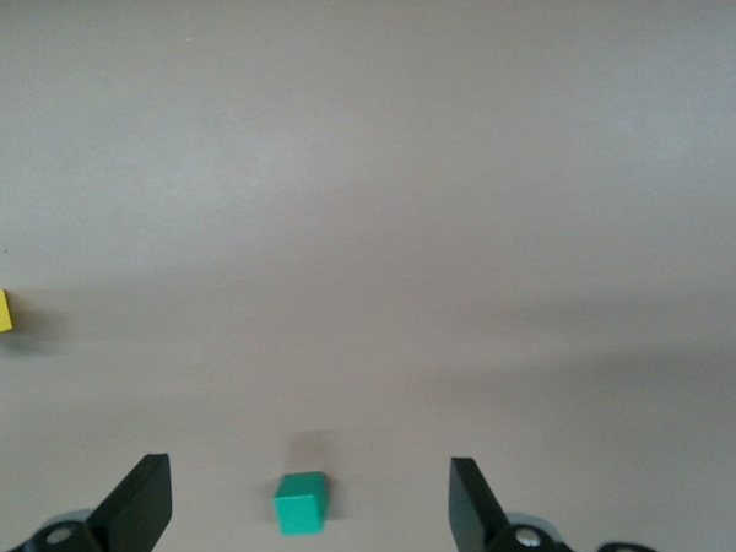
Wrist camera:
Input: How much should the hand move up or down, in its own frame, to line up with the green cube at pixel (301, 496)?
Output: 20.5cm down.
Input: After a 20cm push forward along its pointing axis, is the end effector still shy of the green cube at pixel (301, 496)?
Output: Yes.
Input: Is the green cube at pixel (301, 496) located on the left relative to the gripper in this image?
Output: Yes.
